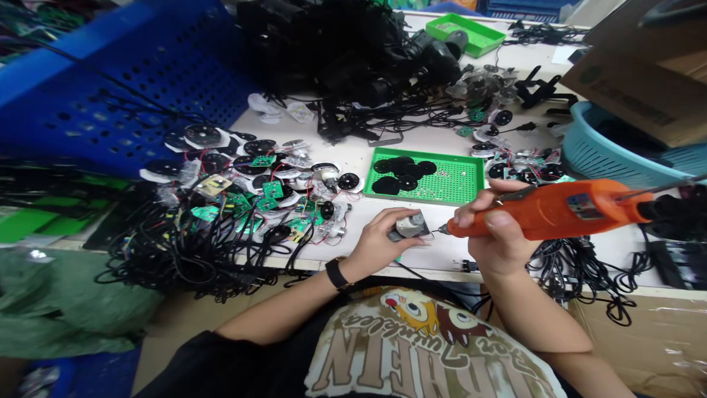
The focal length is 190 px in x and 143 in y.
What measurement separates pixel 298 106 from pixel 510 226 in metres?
0.542

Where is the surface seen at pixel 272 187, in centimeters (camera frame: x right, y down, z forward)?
(-13.9, -2.8, 37.6)

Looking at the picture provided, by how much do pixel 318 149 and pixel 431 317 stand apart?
0.469 meters

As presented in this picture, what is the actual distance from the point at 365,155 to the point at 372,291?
361 millimetres

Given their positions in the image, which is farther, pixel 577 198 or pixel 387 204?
pixel 387 204

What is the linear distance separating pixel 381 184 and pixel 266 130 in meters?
0.355

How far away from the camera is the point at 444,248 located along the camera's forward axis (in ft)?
1.115

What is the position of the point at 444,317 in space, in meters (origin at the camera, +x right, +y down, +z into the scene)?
(0.106, 0.185, 0.209)

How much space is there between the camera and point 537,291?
0.186 meters

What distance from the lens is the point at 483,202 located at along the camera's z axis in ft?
0.499

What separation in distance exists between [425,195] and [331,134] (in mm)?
285

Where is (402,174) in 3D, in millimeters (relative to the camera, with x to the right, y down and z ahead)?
(105, -71, 394)

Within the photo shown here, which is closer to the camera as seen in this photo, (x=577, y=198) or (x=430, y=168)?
(x=577, y=198)

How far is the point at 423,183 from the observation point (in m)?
0.390

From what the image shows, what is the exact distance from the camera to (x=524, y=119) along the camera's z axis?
0.434 metres

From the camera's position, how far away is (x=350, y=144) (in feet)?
1.533

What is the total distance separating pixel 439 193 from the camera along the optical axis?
37.6cm

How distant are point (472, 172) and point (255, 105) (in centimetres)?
54.8

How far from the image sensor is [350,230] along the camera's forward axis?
38.7cm

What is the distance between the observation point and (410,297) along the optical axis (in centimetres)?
24.6
